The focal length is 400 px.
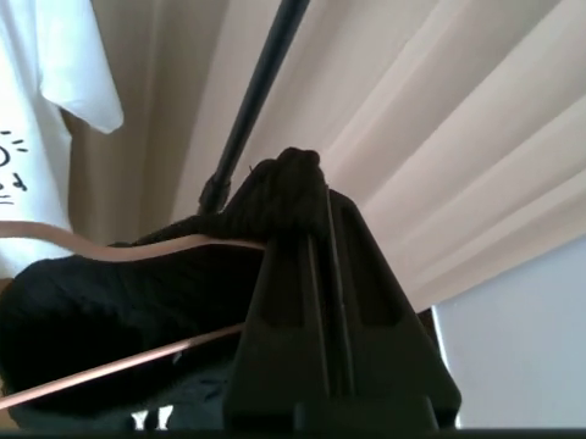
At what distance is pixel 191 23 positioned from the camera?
54.9 centimetres

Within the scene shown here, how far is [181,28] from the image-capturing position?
560mm

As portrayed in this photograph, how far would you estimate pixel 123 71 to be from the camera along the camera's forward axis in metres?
0.606

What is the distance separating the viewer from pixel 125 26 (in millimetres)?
544

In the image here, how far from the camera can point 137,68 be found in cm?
61.8
